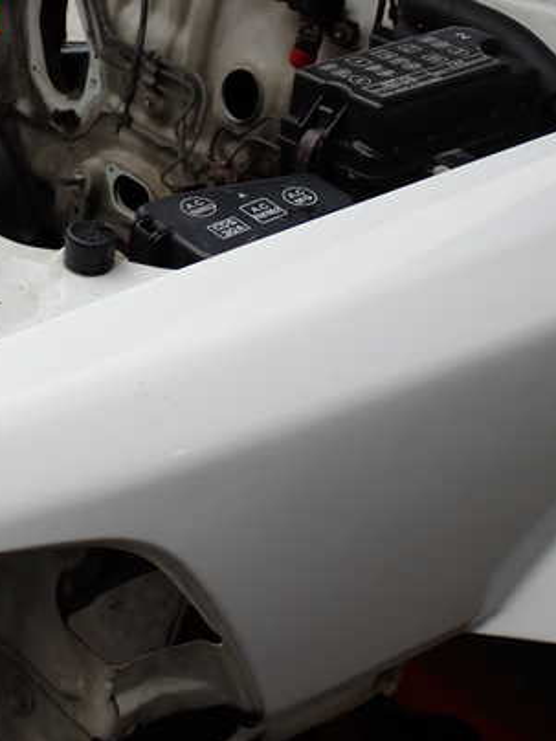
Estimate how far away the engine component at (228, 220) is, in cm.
97.9
